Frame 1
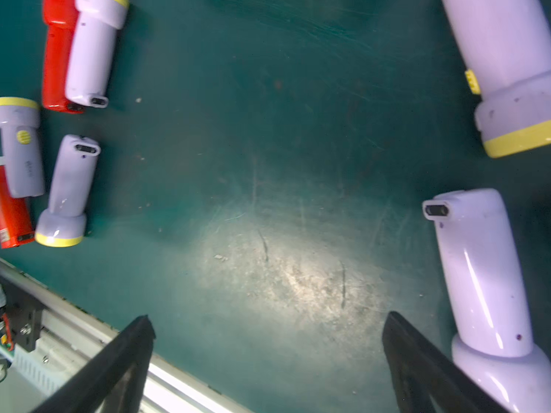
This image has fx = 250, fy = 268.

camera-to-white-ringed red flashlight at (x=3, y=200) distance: 0.303 m
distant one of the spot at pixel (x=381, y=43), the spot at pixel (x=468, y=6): The spot at pixel (x=381, y=43)
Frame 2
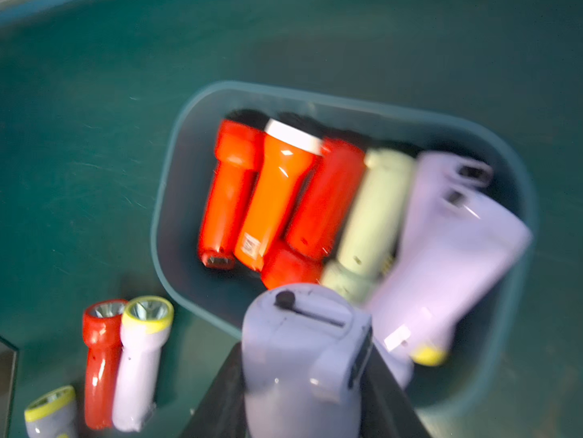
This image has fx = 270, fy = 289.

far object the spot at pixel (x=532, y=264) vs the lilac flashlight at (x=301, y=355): The spot at pixel (x=532, y=264)
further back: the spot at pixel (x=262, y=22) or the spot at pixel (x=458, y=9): The spot at pixel (x=262, y=22)
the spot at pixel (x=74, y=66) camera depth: 0.359 m
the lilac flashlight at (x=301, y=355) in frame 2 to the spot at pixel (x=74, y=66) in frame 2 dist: 0.467 m
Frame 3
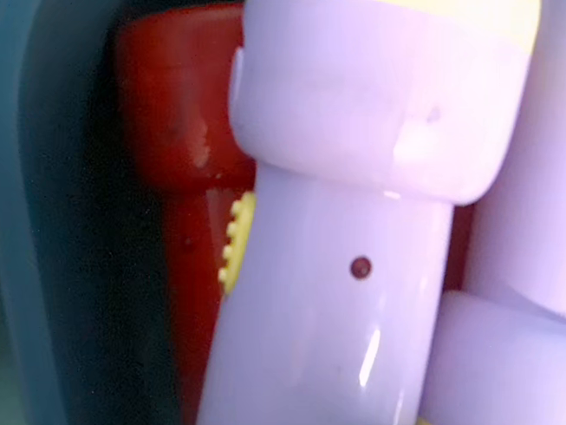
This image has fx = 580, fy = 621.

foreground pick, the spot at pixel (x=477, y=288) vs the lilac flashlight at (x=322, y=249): The lilac flashlight at (x=322, y=249)
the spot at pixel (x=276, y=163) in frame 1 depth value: 0.223 m
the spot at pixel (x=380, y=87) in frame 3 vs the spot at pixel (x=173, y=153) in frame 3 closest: The spot at pixel (x=380, y=87) in frame 3
